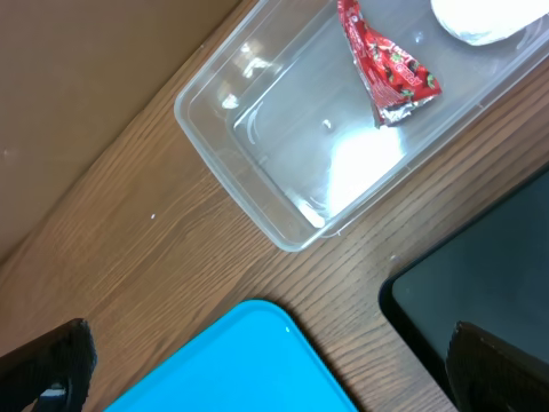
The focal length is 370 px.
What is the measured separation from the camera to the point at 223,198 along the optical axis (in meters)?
0.447

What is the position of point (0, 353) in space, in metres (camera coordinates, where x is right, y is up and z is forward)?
(-0.439, -0.236, 0.584)

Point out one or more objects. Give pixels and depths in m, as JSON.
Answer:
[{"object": "white napkin", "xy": [490, 17], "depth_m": 0.316}]

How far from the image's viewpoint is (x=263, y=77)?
0.416 m

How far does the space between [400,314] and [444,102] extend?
21.2 cm

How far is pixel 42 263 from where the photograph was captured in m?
0.552

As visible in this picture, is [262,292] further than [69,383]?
Yes

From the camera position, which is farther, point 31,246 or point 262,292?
point 31,246

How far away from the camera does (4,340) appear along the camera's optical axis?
58.1cm

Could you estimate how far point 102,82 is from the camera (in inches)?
16.20

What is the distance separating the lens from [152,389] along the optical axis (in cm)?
47.5

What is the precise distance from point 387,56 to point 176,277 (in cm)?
34.9

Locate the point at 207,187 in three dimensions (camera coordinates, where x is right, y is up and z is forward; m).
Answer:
(-0.082, 0.023, 0.455)

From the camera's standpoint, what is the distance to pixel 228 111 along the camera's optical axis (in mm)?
423

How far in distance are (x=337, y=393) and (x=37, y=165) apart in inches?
17.37

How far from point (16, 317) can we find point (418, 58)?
2.181 feet

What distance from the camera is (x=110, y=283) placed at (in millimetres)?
506

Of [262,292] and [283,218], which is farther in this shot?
[262,292]
